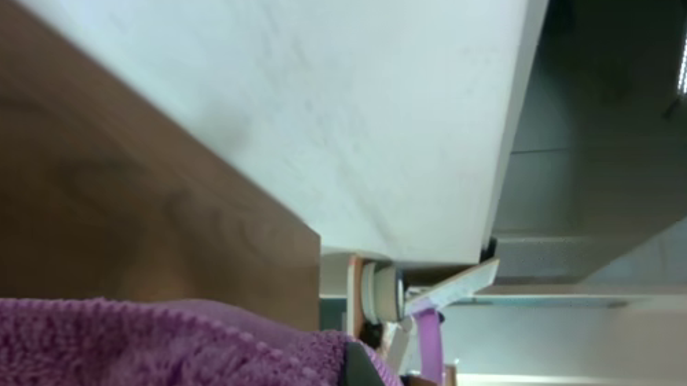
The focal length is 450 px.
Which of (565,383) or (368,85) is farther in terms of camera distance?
(565,383)

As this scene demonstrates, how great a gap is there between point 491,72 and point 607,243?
1.903m

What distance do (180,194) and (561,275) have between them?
1984mm

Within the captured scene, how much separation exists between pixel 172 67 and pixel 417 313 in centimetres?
146.1

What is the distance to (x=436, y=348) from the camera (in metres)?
1.697

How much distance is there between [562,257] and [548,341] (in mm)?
934

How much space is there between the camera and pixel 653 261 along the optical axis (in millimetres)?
2025

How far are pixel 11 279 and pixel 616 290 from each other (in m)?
2.319

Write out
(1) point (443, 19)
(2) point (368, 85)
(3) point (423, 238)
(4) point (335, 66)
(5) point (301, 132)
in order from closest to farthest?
1. (1) point (443, 19)
2. (4) point (335, 66)
3. (2) point (368, 85)
4. (5) point (301, 132)
5. (3) point (423, 238)

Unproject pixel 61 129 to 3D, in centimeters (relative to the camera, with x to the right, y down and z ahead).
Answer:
(-21.6, -4.8, 33.3)

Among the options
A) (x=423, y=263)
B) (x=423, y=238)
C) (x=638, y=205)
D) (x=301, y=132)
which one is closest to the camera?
(x=301, y=132)

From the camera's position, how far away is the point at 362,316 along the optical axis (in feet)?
4.322

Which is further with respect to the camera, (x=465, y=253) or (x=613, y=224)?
(x=613, y=224)

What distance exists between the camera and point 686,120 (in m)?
2.012

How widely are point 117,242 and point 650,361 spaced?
10.260 feet

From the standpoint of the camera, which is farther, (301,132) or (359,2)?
(301,132)

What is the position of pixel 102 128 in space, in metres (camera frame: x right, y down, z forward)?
(-0.207, -0.055, 0.376)

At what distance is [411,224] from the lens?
102.7 cm

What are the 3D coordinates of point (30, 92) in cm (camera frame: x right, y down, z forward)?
(-22.3, -7.2, 31.0)

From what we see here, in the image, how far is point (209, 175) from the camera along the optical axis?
21.46 inches

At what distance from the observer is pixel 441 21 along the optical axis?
39.3 cm

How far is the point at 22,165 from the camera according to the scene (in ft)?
0.984

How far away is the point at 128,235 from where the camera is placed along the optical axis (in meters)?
0.399
